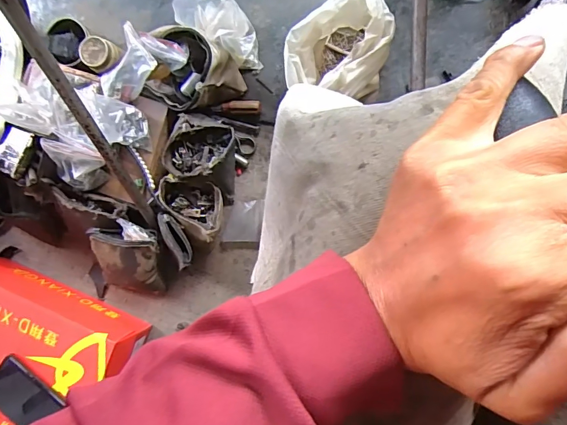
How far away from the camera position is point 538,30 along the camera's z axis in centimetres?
27.5

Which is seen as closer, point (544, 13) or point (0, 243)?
point (544, 13)

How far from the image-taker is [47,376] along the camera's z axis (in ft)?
1.823

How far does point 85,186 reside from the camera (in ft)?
1.880

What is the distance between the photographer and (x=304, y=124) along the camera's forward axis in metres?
0.305

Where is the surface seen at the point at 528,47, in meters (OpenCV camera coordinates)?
(0.102, -0.069, 0.169)

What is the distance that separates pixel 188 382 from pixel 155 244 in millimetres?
444

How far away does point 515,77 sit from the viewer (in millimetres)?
167

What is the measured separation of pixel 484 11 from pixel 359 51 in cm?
20.8

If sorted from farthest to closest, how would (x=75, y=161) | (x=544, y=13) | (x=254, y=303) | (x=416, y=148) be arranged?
1. (x=75, y=161)
2. (x=544, y=13)
3. (x=254, y=303)
4. (x=416, y=148)

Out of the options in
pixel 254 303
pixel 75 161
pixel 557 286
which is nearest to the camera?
pixel 557 286

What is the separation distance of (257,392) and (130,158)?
1.622 ft

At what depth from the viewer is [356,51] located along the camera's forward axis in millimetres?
541

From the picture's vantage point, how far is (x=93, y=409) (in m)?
0.170

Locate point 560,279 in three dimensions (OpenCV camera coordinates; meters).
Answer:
(0.080, 0.020, 0.116)

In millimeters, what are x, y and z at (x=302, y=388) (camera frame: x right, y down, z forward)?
(8, 76, 172)

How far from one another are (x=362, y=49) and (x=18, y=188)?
520 millimetres

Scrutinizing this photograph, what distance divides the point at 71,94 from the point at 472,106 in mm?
377

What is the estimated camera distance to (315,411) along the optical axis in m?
0.174

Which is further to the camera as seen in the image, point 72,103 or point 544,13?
point 72,103

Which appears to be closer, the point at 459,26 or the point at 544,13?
the point at 544,13

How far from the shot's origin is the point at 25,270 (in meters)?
0.657

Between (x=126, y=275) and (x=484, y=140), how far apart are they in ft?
1.845
